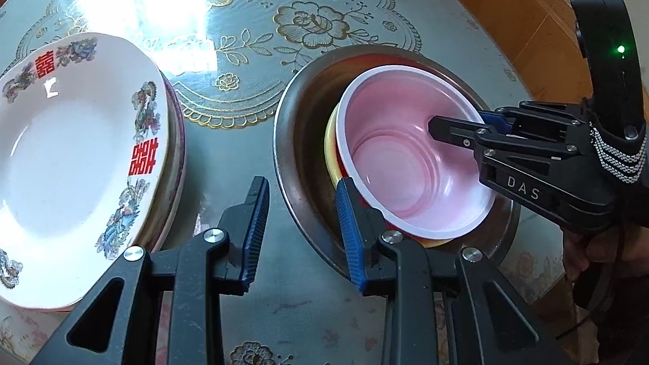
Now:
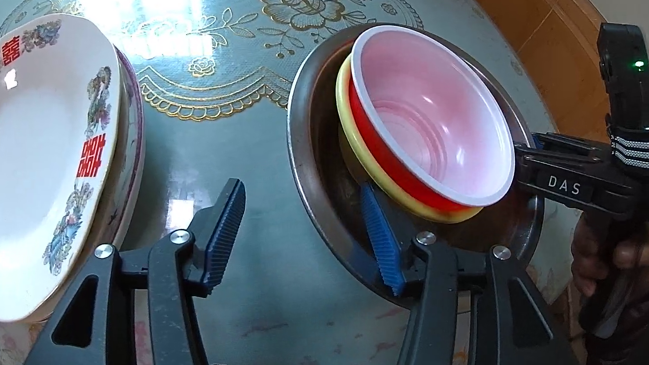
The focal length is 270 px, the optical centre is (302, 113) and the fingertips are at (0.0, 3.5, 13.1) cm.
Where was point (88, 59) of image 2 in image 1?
[130, 74]
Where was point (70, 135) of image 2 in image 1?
[115, 140]
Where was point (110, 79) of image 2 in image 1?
[156, 92]
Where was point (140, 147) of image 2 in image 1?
[184, 150]
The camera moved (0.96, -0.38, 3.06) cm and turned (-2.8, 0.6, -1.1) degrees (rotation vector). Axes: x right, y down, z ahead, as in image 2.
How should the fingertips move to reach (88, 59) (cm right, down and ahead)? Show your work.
Same point in image 1: (130, 74)
Lens distortion: too large to triangulate
Depth by eye ≈ 11.9 cm
Right of the camera ≈ -12.5 cm
Down from the camera ≈ -3.1 cm
Offset = (right, down, depth) - fingertips = (-12.5, -3.1, 11.9) - (0.0, 3.5, 13.1) = (-12.5, -6.6, -1.2) cm
Between the fingers? no
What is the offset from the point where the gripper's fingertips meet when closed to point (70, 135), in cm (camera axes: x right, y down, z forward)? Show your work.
Same point in image 1: (115, 140)
Lens distortion: too large to triangulate
Depth by eye ≈ 11.5 cm
Right of the camera ≈ -13.7 cm
Down from the camera ≈ 1.3 cm
Offset = (right, down, depth) - fingertips = (-13.7, 1.3, 11.5) - (0.0, 3.5, 13.1) = (-13.7, -2.2, -1.6) cm
Between the fingers? no
